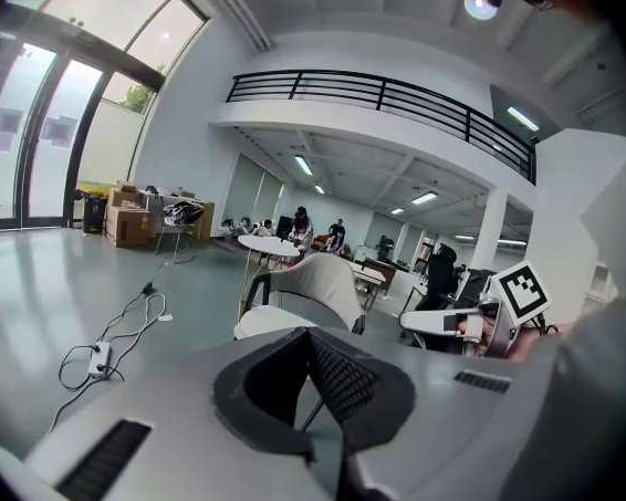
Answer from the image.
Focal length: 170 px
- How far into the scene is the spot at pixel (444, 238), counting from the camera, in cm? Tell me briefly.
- Relative to the camera, the spot at pixel (444, 238) sits at a depth of 489 cm.
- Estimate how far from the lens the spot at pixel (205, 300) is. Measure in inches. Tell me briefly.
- From the lens, the spot at pixel (205, 300) is about 52 in away.
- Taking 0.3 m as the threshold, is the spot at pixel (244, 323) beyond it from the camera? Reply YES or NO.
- YES.
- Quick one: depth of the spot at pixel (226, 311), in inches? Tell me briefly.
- Seen from the camera, the spot at pixel (226, 311) lies at a depth of 52 in.
